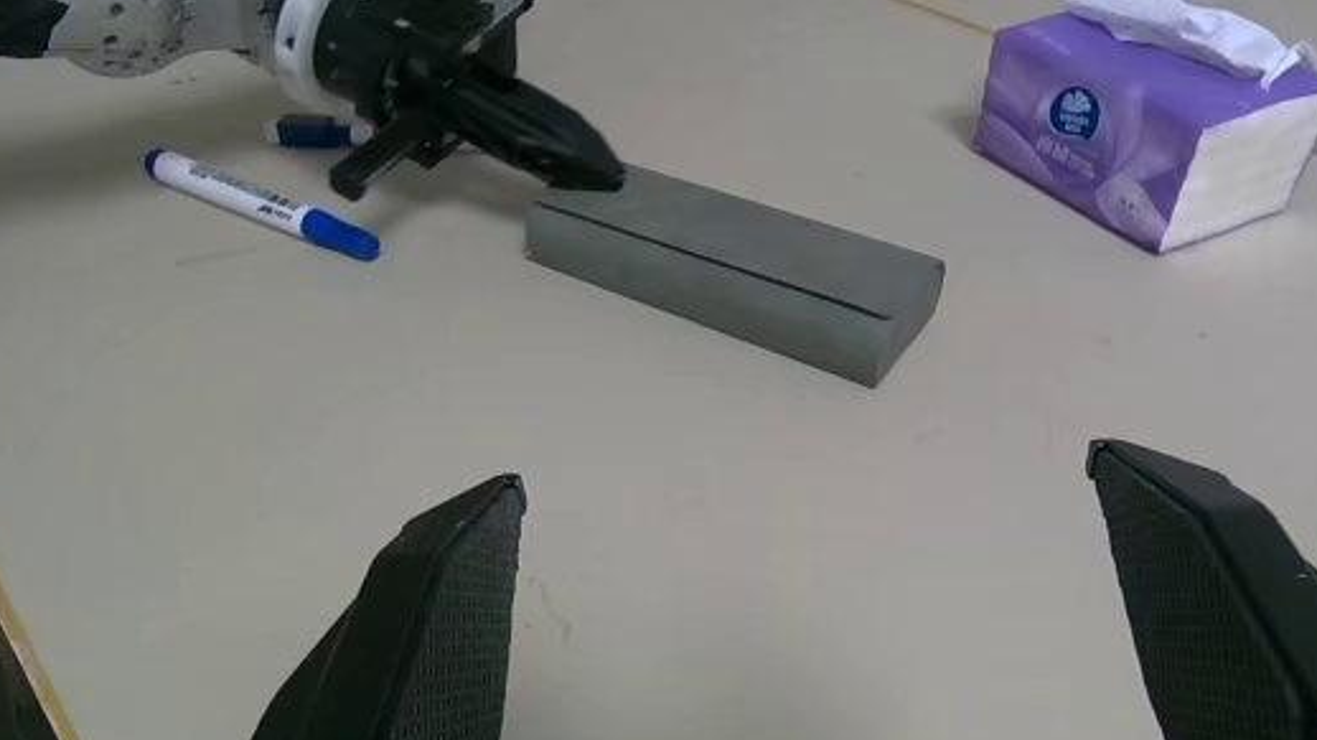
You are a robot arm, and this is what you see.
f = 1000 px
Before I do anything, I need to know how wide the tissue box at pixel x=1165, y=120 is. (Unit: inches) 3.3 in, roughly.
